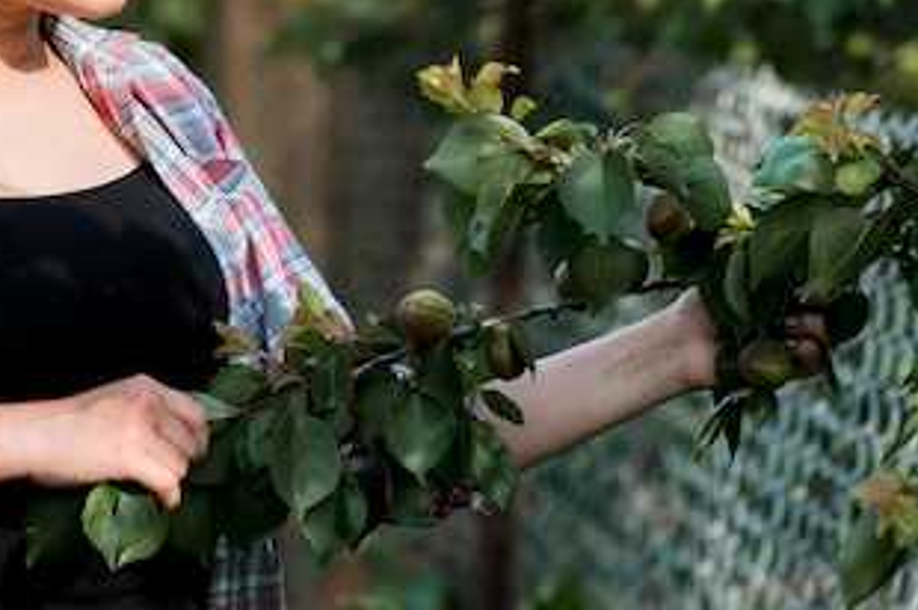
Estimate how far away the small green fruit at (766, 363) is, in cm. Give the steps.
Edge pixels: (737, 363), (793, 363)
Real size ≈ 4.0 cm
Size in the image = 793 - 737 = 56 px
Focal length ≈ 3010 px
Distance = focal length * real size / size in the image = 3010 * 4.0 / 56 = 215.0 cm
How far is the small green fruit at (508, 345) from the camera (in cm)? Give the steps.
Edge pixels: (491, 319), (512, 379)
Real size ≈ 4.6 cm
Size in the image = sqrt((512 - 491)^2 + (379 - 319)^2) = 64 px
Distance = focal length * real size / size in the image = 3010 * 4.6 / 64 = 216.3 cm
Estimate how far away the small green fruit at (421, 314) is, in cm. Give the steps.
Edge pixels: (392, 318), (458, 318)
Real size ≈ 4.7 cm
Size in the image = 458 - 392 = 66 px
Distance = focal length * real size / size in the image = 3010 * 4.7 / 66 = 214.3 cm
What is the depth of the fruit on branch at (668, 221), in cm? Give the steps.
Edge pixels: (669, 192), (669, 244)
Real size ≈ 3.7 cm
Size in the image = 244 - 192 = 52 px
Distance = focal length * real size / size in the image = 3010 * 3.7 / 52 = 214.2 cm
